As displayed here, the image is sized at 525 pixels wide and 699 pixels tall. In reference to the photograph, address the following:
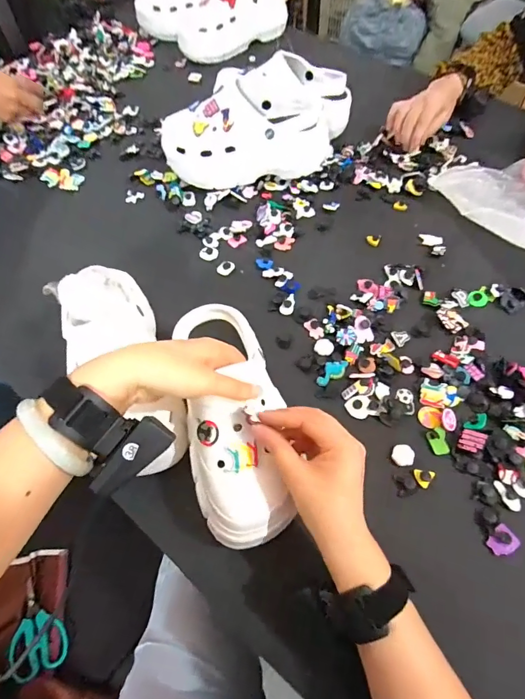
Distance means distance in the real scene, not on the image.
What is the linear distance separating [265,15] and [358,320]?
2.762 ft

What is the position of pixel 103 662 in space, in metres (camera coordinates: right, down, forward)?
(-0.252, 0.500, 0.597)

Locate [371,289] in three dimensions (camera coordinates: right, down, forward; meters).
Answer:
(0.153, -0.082, 0.559)

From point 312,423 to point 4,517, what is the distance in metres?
0.226

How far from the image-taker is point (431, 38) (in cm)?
226.9

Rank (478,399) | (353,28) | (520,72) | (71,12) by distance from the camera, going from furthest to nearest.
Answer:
1. (353,28)
2. (71,12)
3. (520,72)
4. (478,399)

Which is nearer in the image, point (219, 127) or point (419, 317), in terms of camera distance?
point (419, 317)

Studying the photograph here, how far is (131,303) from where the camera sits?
0.449 meters

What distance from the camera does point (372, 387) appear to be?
1.512 feet

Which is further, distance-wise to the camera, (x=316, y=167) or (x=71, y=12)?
(x=71, y=12)

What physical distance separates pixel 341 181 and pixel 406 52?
6.829 feet

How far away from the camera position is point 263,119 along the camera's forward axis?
62.2 centimetres

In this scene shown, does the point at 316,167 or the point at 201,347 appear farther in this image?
the point at 316,167

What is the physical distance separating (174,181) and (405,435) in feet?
1.864

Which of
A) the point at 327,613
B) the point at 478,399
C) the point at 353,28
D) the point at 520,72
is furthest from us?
the point at 353,28

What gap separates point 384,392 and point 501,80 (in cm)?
78.1

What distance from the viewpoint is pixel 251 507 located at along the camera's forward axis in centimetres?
33.2

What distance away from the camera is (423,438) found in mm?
436

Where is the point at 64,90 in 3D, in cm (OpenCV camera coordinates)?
(-40.8, -53.3, 86.2)

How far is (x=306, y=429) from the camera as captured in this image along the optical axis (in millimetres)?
319

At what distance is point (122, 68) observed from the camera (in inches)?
36.39

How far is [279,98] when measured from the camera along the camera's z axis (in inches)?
25.99

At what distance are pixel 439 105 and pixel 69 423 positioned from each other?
76.3 centimetres
